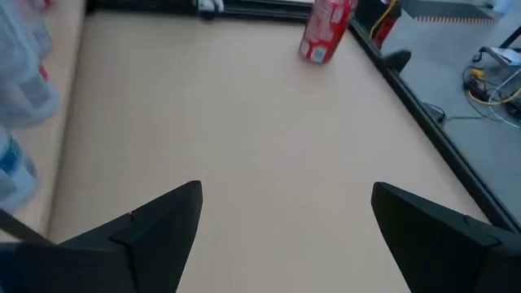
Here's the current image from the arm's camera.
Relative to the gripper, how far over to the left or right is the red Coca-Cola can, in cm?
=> Right by 9.1 centimeters.
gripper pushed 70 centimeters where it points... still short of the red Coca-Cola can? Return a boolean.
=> False
